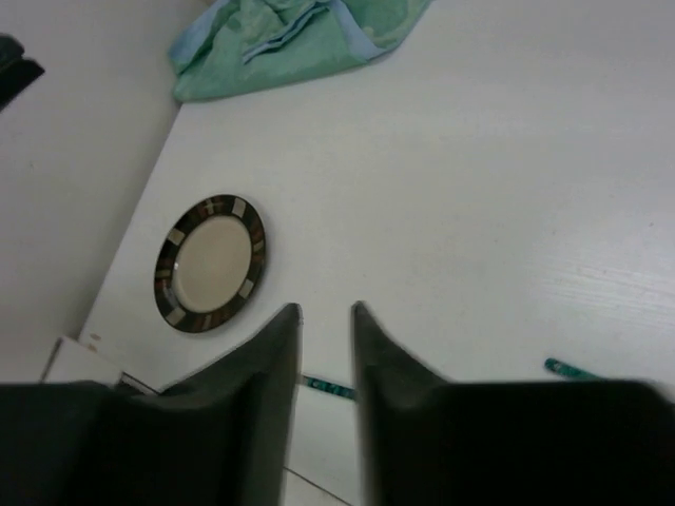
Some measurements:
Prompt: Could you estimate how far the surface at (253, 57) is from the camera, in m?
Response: 0.739 m

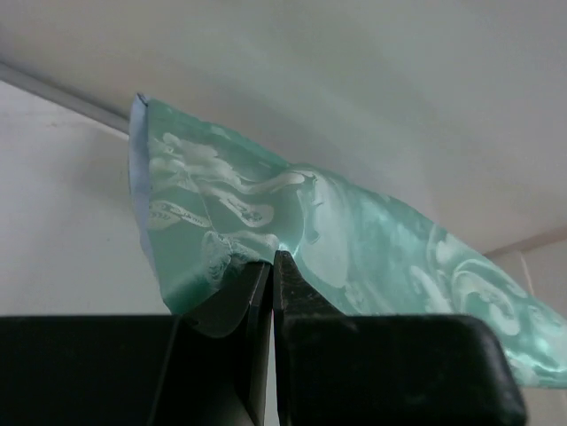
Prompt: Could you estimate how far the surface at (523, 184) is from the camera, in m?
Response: 0.614 m

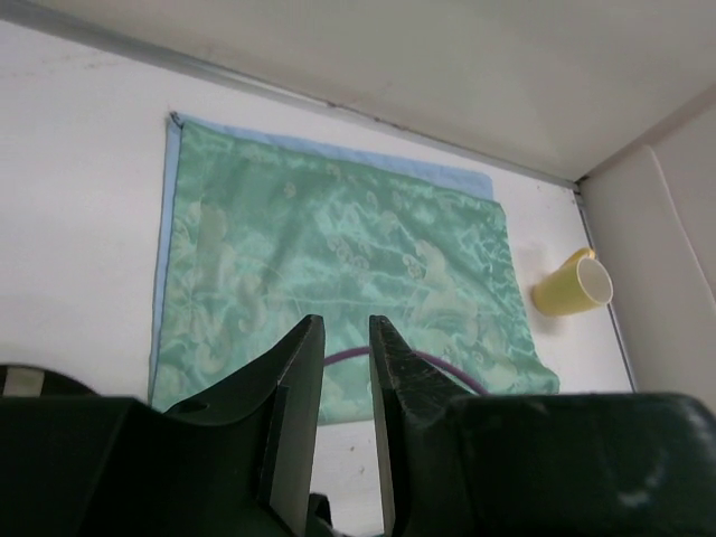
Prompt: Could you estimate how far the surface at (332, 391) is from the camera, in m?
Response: 0.513 m

